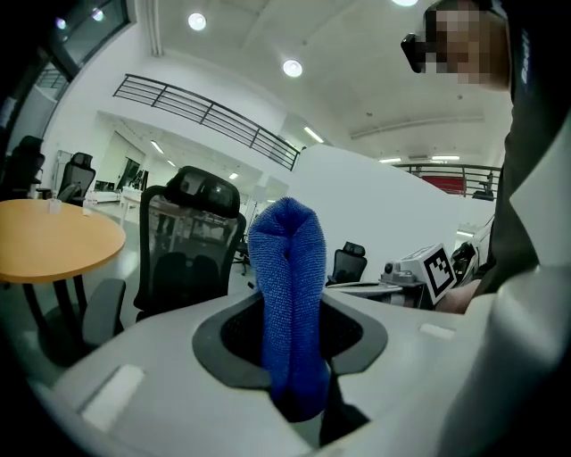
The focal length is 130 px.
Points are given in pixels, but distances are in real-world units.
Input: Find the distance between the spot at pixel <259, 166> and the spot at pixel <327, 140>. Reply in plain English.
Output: The 3D distance between the spot at pixel <259, 166> and the spot at pixel <327, 140> comes to 3.25 m.
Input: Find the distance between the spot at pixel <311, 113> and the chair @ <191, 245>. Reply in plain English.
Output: The 3D distance between the spot at pixel <311, 113> and the chair @ <191, 245> comes to 5.49 m.
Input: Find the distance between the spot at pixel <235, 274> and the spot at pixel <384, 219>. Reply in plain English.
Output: The 3D distance between the spot at pixel <235, 274> and the spot at pixel <384, 219> comes to 2.56 m.
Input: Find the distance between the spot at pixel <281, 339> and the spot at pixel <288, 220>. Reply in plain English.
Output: The 3D distance between the spot at pixel <281, 339> and the spot at pixel <288, 220> comes to 0.09 m.
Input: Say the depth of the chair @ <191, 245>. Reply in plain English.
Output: The chair @ <191, 245> is at a depth of 0.54 m.
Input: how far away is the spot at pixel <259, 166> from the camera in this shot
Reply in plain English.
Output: By my estimate, the spot at pixel <259, 166> is 3.70 m from the camera.
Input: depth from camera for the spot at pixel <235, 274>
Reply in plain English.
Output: In camera coordinates, the spot at pixel <235, 274> has a depth of 2.15 m.
